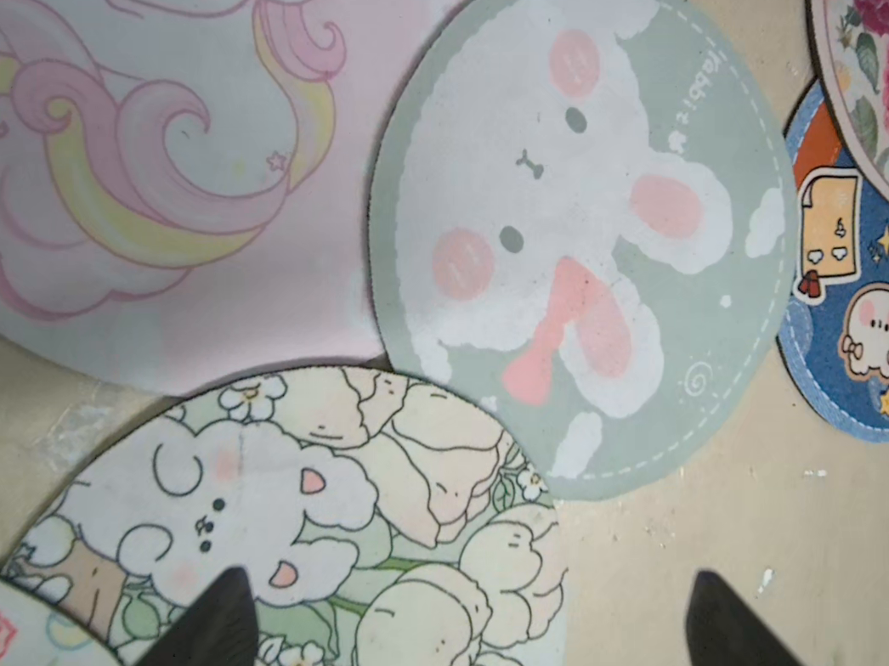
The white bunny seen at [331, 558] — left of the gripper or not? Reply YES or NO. YES.
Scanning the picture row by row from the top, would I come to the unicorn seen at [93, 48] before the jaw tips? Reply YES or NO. YES.
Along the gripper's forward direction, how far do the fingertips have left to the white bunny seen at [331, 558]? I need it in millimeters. 57 mm.
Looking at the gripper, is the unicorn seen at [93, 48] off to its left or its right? Left.
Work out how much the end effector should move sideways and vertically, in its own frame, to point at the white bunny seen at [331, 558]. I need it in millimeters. 50 mm to the left, then 61 mm down.
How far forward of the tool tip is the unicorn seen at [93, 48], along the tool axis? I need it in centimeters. 8.9 cm.
